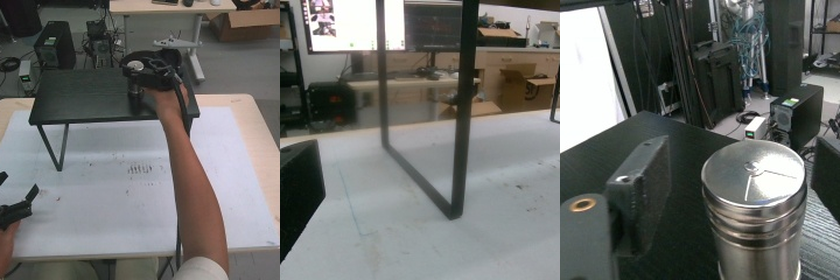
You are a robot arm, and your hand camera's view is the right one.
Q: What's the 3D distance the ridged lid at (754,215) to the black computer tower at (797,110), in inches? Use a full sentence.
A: The 3D distance between the ridged lid at (754,215) and the black computer tower at (797,110) comes to 60.8in.
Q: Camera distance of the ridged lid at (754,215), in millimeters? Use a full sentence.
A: The ridged lid at (754,215) has a depth from the camera of 86mm.
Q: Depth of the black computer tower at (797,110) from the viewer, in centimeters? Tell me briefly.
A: The black computer tower at (797,110) sits 154.5cm from the camera.
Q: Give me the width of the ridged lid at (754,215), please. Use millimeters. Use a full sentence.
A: To grasp the ridged lid at (754,215), the gripper must open about 38mm.
